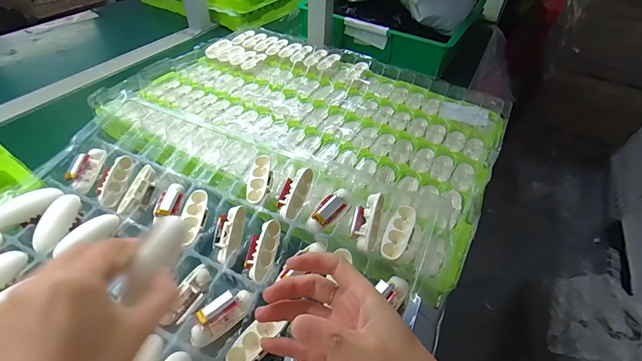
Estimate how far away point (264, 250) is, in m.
0.32
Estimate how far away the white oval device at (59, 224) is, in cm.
34.3
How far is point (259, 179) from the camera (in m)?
0.36
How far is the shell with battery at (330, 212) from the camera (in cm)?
34.3
